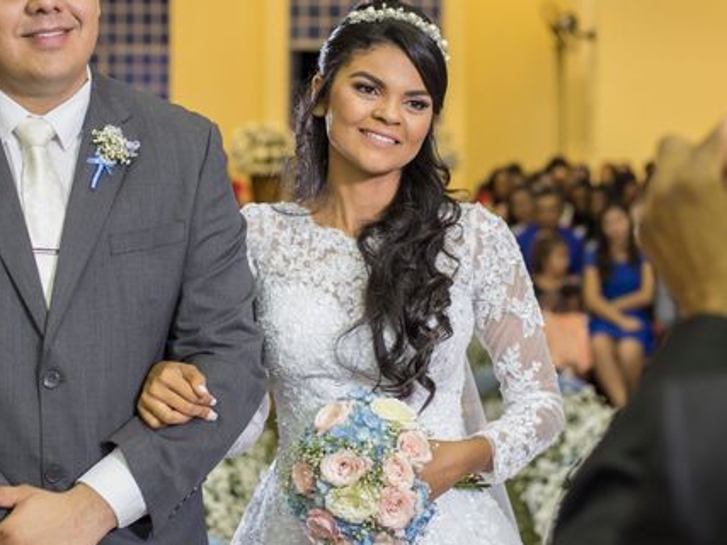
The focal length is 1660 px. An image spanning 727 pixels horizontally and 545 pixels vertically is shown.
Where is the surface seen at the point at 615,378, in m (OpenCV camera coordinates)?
(1.65, 0.70, 10.92)

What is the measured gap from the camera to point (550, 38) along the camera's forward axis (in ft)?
72.3

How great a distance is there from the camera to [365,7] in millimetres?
3692

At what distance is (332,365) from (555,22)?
1774 centimetres

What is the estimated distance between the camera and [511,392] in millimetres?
3537

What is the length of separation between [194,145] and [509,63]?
64.2ft

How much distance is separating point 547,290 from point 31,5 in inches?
311

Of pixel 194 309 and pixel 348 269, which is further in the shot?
pixel 348 269

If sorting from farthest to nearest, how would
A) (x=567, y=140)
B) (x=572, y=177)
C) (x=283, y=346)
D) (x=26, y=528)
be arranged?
1. (x=567, y=140)
2. (x=572, y=177)
3. (x=283, y=346)
4. (x=26, y=528)

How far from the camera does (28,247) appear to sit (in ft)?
8.75

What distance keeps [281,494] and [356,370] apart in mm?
311

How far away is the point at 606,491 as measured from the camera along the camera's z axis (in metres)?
1.47

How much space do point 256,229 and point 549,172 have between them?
11.6 meters

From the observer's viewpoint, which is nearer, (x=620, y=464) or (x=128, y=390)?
(x=620, y=464)

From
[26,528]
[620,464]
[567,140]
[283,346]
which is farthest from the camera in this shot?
[567,140]

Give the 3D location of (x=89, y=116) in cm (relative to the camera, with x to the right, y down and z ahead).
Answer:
(-47, -27, 282)

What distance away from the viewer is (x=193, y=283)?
9.13ft

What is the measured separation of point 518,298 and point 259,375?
861 mm

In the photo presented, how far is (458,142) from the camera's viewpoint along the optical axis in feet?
69.3

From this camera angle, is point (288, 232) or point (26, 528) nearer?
point (26, 528)

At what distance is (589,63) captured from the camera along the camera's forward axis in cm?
1922

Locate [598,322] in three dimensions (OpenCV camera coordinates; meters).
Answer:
(1.56, 0.33, 11.08)

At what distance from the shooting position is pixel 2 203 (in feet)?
8.81
